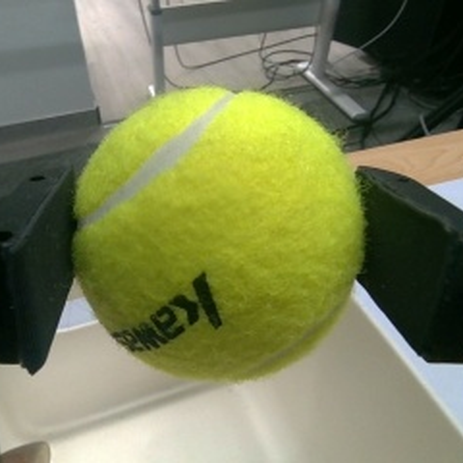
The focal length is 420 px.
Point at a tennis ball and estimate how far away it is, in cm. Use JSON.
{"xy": [218, 213], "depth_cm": 8.1}
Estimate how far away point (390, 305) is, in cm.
9.4
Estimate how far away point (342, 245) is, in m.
0.090
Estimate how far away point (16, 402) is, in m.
0.254
